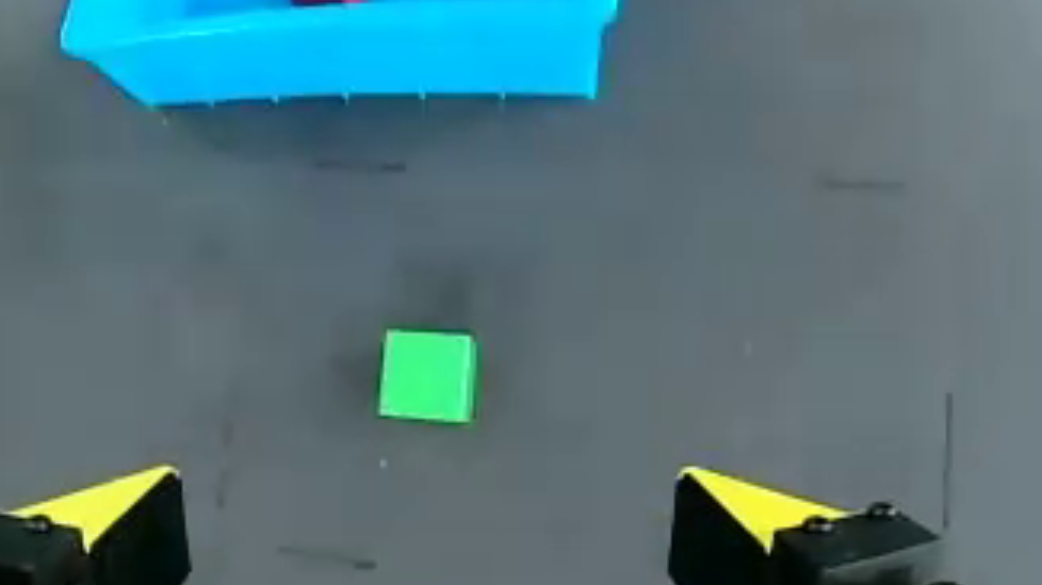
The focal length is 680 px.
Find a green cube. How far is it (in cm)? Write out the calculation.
Location: (426, 369)
Edge pixels: (381, 372), (473, 380)
Apparent size = √((473 − 381)² + (380 − 372)²) = 92 px
True size ≈ 3.1 cm
Distance from the camera = focal length × true size / apparent size = 680 × 3.1 / 92 = 22.9 cm
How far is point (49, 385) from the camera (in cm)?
27.6
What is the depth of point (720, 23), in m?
0.274
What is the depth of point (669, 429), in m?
0.234
